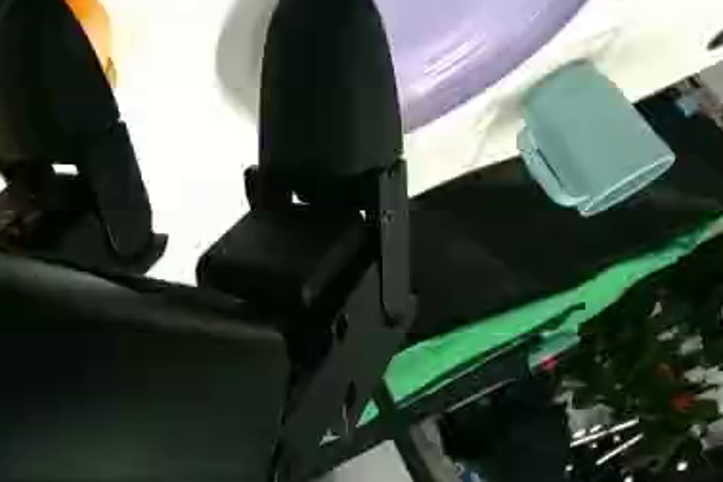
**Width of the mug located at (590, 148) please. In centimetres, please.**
Around 11.2 cm across.

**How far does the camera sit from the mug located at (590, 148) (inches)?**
I'd estimate 20.7 in.

